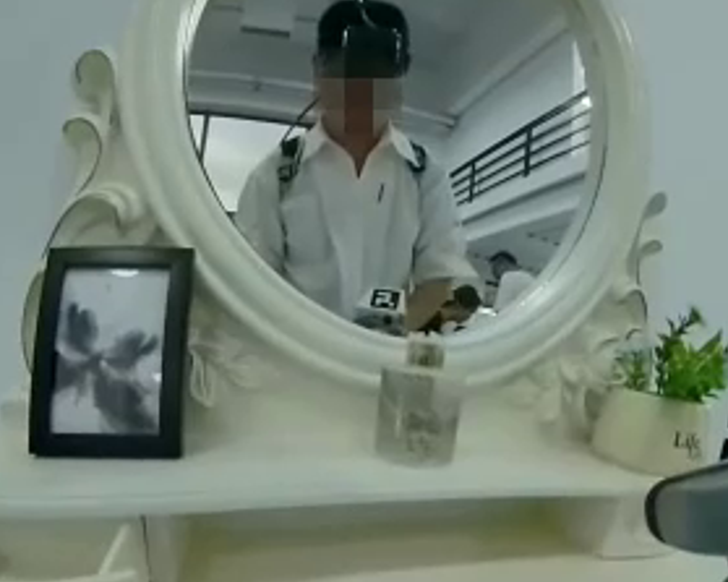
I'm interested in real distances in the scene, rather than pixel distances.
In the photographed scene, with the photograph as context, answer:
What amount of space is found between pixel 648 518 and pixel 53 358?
0.36m

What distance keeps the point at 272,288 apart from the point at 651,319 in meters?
0.46

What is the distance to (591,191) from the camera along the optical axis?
460mm

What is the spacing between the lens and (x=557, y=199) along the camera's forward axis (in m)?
4.02

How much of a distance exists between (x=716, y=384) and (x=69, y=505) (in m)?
0.53

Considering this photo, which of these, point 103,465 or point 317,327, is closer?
point 103,465

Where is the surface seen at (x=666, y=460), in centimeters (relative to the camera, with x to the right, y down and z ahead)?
(29.7, 14.2, 29.5)

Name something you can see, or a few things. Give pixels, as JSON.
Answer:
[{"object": "round mirror", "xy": [382, 108]}]

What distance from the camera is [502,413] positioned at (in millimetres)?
384

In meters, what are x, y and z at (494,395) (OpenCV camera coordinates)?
(0.134, 0.101, 0.381)

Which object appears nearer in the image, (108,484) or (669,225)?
(108,484)

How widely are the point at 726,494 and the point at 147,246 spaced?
360 millimetres

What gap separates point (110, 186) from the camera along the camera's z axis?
313 millimetres

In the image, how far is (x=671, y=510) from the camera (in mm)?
93

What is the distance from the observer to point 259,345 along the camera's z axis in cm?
33.1

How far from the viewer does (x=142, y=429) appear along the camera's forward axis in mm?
249

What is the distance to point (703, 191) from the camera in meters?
0.52

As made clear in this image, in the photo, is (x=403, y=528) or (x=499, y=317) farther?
(x=499, y=317)
